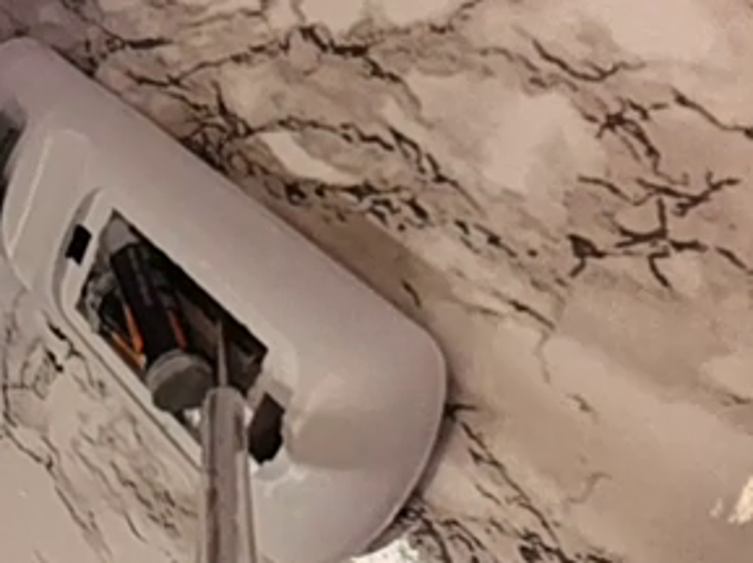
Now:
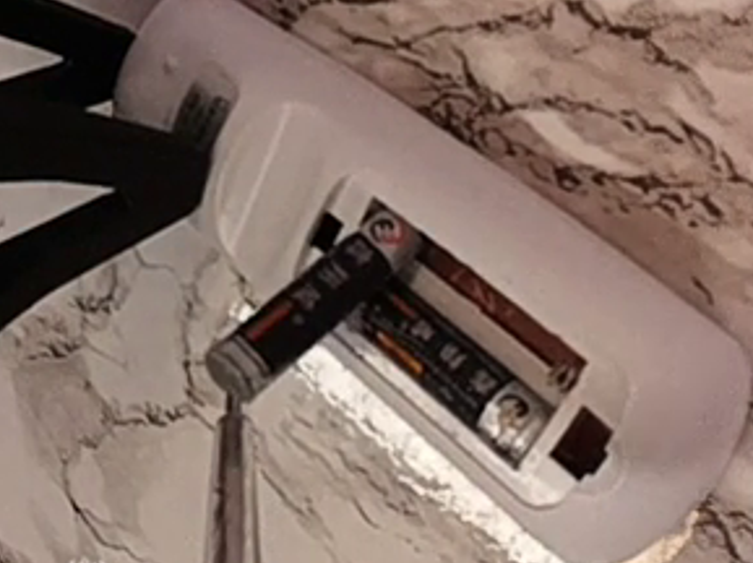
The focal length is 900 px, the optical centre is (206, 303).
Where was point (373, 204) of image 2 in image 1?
[112, 215]
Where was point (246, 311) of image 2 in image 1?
[48, 335]
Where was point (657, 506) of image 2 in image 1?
[347, 503]
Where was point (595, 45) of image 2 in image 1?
[322, 66]
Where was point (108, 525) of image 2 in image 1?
out of view
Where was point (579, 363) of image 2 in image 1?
[262, 351]
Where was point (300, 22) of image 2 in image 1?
[101, 68]
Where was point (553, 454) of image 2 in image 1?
[239, 443]
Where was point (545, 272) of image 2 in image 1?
[235, 267]
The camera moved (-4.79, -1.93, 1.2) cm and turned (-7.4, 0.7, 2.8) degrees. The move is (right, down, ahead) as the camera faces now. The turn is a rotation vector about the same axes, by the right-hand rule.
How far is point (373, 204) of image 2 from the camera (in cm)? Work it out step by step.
Match in image 1: (112, 215)
Lens distortion: small
With the camera's turn undone = (112, 215) rotated by (7.4, -0.7, -2.8) degrees = (92, 100)
Parallax in x = 92 - 373 = -281 px
Pixels from centre = 92 - 206 = -114 px
Depth = (focal length * move right - pixels from centre * move ahead) / parallax = (900 * (-4.79) - (-114) * 1.2) / (-281) = (-4311 - (-136.8)) / (-281) = -4174.2 / (-281) = 14.9 cm
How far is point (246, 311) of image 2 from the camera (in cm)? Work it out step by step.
Match in image 1: (48, 335)
Lens distortion: small
With the camera's turn undone = (48, 335) rotated by (7.4, -0.7, -2.8) degrees = (35, 227)
Parallax in x = 35 - 246 = -211 px
Pixels from centre = 35 - 206 = -171 px
Depth = (focal length * move right - pixels from centre * move ahead) / parallax = (900 * (-4.79) - (-171) * 1.2) / (-211) = (-4311 - (-205.2)) / (-211) = -4105.8 / (-211) = 19.5 cm
